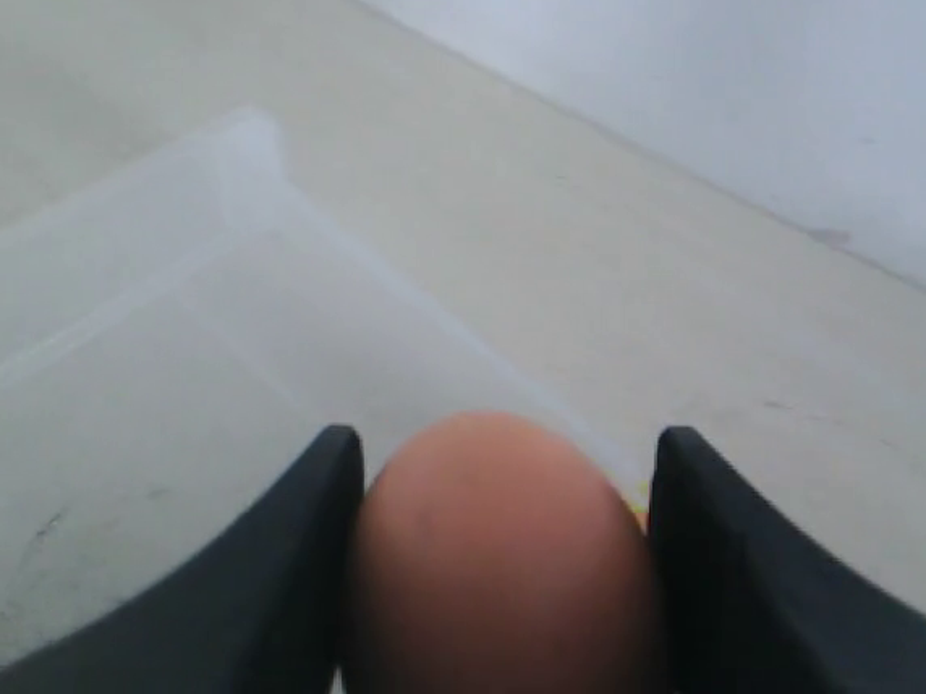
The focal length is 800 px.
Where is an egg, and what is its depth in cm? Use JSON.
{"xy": [502, 573], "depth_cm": 9.7}
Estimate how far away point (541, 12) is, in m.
0.464
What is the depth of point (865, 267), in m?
0.439
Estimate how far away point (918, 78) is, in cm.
37.0
